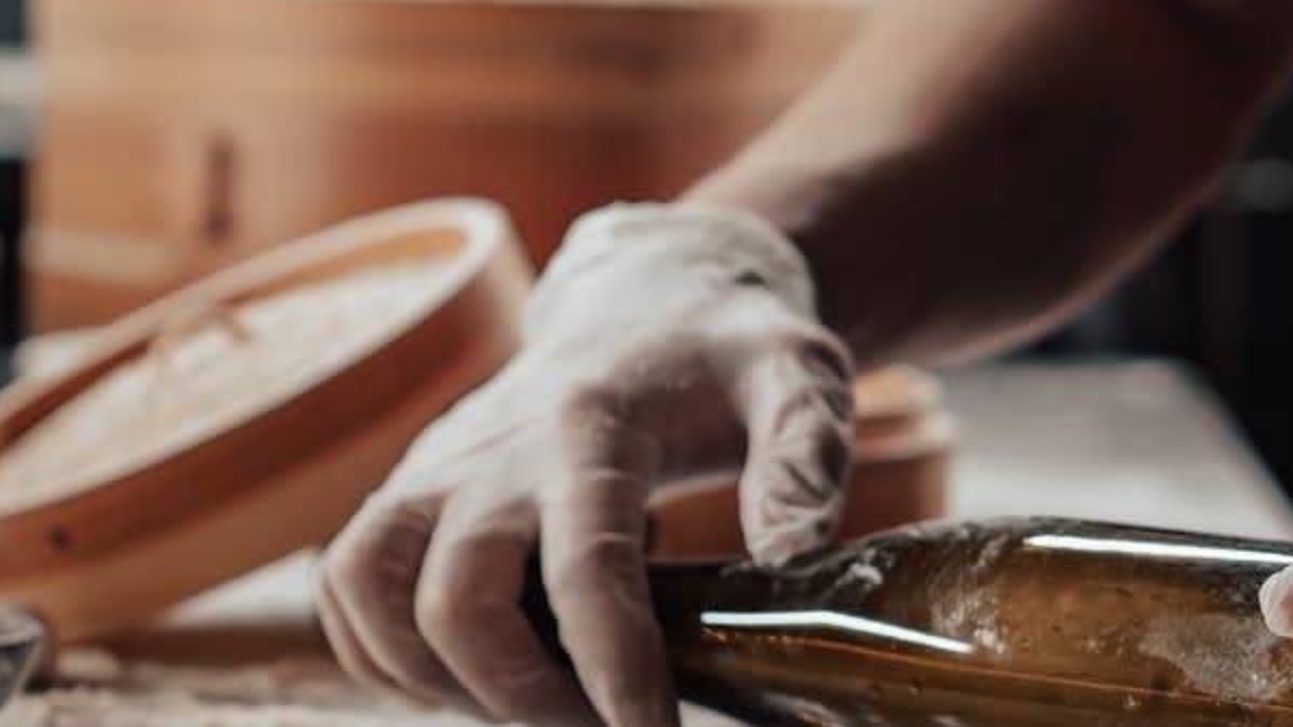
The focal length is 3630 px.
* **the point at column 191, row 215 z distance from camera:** 1.6 metres
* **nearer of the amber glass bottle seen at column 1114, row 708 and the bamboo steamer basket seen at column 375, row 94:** The amber glass bottle
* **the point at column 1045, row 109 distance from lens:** 1.3 metres
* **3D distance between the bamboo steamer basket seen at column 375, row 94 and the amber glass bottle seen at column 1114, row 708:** 0.7 metres
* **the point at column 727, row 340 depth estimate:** 1.1 metres
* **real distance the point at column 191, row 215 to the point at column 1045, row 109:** 0.5 metres
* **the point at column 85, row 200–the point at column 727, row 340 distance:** 0.7 metres
